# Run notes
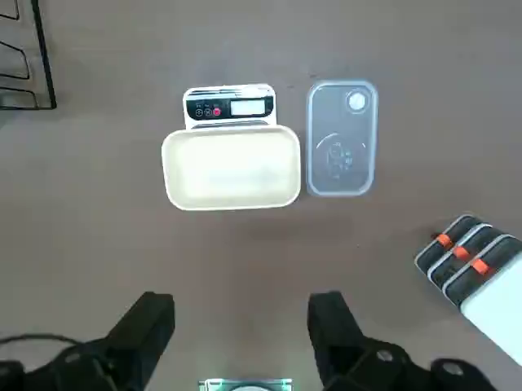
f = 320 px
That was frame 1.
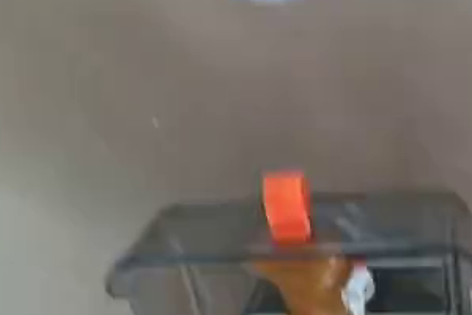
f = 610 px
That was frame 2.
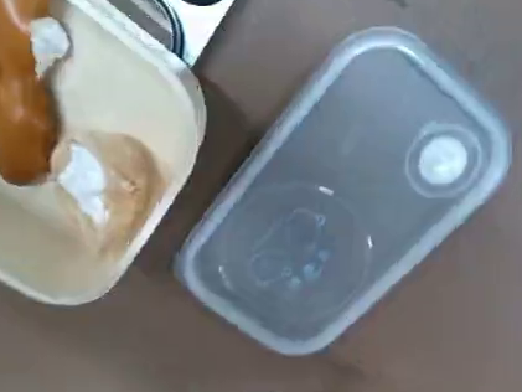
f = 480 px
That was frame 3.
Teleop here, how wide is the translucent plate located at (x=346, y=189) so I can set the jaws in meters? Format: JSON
{"answer_m": 0.118}
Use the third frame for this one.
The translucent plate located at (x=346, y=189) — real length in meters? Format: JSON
{"answer_m": 0.195}
